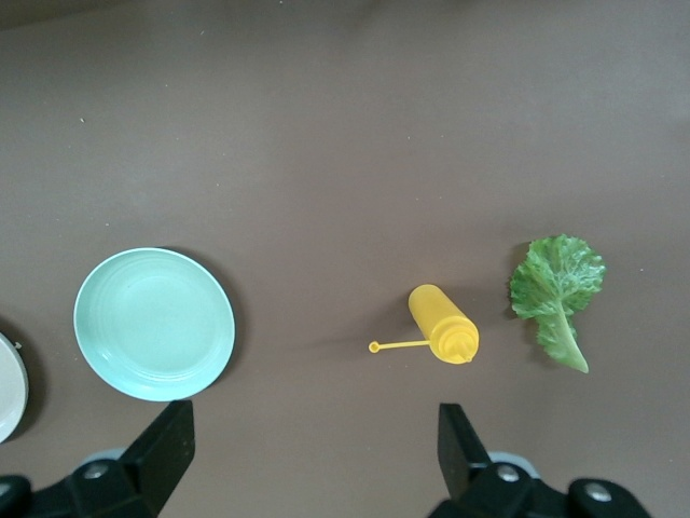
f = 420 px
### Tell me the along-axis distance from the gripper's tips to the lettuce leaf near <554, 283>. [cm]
34.5 cm

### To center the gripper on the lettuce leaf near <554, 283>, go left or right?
Right

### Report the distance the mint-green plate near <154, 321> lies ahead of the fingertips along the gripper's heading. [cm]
36.7 cm

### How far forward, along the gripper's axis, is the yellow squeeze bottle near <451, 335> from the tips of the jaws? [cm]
22.2 cm

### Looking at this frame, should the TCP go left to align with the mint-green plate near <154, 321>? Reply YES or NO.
YES

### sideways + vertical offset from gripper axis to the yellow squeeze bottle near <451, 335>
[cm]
Right 11.0 cm, then down 3.6 cm

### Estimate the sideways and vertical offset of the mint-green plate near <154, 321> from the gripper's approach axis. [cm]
Left 23.3 cm, then down 6.0 cm

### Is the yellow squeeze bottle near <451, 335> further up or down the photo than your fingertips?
Up

